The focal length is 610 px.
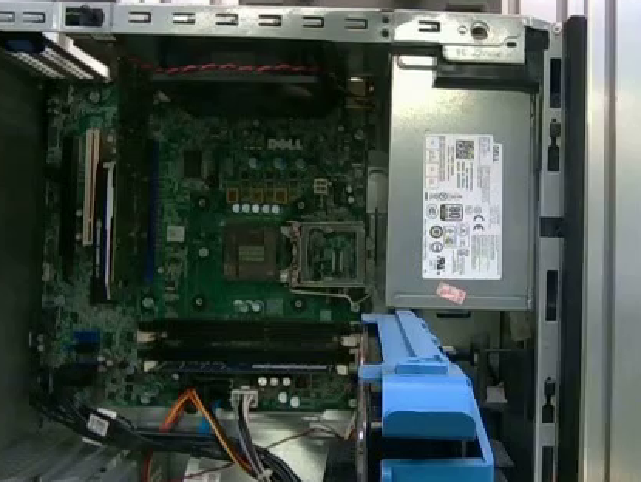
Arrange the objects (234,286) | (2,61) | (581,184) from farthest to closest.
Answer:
(234,286)
(2,61)
(581,184)

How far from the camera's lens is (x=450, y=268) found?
1.059ft

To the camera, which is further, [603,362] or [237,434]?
[603,362]

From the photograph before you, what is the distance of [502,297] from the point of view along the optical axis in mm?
321

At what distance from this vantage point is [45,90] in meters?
0.475

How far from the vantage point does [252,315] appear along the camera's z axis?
469 mm

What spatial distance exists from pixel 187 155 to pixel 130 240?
0.083 m

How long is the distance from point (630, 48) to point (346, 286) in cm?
30.1

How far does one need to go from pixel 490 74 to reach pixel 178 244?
26.8cm

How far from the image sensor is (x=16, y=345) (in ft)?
1.449

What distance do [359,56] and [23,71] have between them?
24.9 centimetres

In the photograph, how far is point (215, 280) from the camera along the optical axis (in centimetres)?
47.2

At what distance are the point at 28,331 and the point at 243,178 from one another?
0.190m

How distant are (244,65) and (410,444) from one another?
0.256 metres

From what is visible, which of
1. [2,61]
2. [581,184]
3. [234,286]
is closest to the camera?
[581,184]

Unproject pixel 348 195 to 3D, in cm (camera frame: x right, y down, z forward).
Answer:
(2.2, -3.5, 46.5)

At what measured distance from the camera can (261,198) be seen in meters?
0.465

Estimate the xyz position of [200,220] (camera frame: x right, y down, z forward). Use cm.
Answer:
(-9.0, -1.6, 47.3)

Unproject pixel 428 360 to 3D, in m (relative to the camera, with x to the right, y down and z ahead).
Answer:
(0.025, 0.027, 0.137)

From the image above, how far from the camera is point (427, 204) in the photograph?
0.324 metres

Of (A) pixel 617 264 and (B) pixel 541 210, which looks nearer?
(B) pixel 541 210

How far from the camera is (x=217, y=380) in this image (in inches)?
18.12

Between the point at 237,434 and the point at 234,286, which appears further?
the point at 234,286
